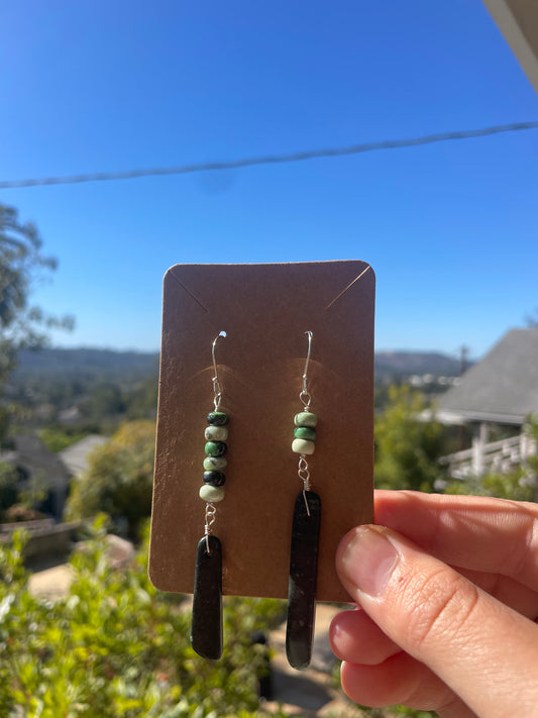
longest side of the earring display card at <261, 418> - 3.6 inches
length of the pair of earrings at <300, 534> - 3.5 inches
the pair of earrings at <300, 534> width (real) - 1.2 inches
